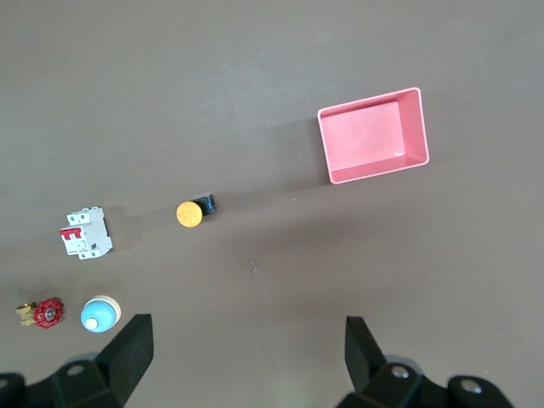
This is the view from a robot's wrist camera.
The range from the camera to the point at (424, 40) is 0.496 m.
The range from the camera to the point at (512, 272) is 0.571 m.
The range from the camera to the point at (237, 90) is 0.516 m.
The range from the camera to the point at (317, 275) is 0.579 m.
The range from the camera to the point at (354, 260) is 0.572 m.
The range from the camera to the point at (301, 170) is 0.541 m.
